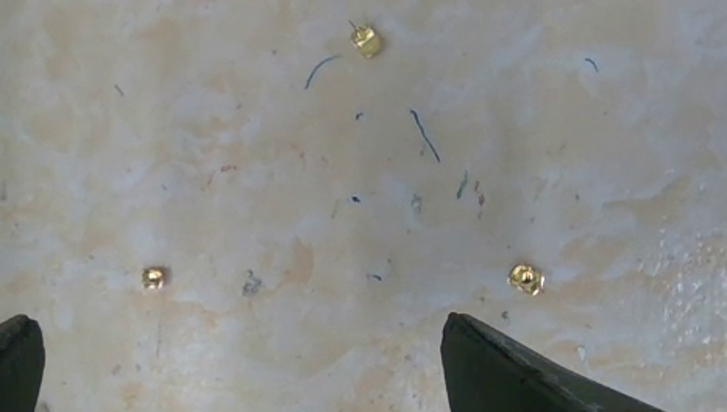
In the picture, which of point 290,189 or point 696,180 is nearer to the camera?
point 696,180

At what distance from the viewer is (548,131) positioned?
273mm

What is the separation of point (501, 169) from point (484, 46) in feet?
0.162

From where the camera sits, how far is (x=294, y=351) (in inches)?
11.76

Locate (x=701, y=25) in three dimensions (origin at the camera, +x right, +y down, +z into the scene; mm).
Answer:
(118, -64, 262)

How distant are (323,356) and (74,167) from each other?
161 mm

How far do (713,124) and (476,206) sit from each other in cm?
8.6

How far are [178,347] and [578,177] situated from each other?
191mm

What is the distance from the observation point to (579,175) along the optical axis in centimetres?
27.0

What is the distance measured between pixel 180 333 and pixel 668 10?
24.1cm

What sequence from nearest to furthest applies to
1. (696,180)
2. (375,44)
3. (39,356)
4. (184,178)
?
(39,356)
(696,180)
(375,44)
(184,178)

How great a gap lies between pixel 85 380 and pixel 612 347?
24.6 cm

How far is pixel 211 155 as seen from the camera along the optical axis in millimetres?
311

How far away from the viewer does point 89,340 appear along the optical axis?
32.8 cm

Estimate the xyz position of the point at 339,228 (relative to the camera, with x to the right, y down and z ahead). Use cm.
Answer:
(-1.1, 1.0, 29.4)

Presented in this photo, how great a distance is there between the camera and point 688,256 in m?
0.261

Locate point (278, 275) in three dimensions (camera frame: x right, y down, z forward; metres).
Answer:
(-0.039, 0.031, 0.301)

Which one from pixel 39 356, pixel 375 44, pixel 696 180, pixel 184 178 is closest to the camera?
pixel 39 356

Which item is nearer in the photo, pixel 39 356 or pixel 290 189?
pixel 39 356

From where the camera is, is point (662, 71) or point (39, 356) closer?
point (39, 356)

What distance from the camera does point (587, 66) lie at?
270mm

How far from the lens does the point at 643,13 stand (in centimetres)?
26.6

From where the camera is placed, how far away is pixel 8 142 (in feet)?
1.124
